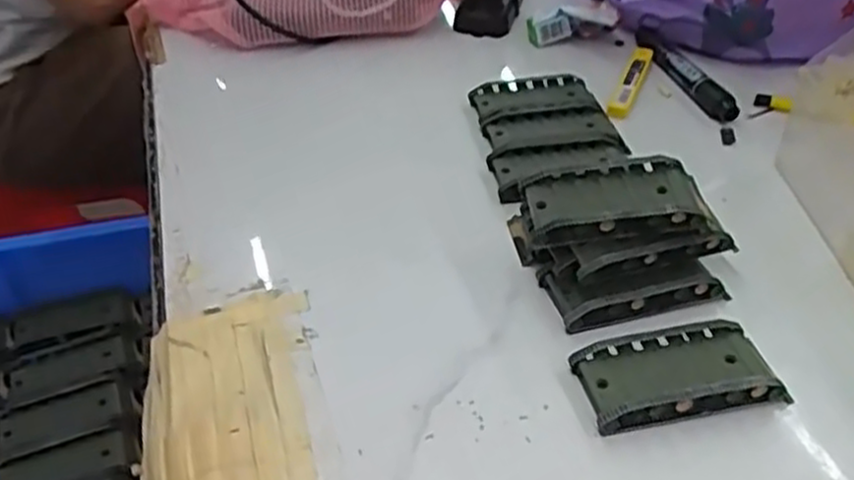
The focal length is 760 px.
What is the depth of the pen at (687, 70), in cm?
60.6
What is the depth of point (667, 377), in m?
0.354
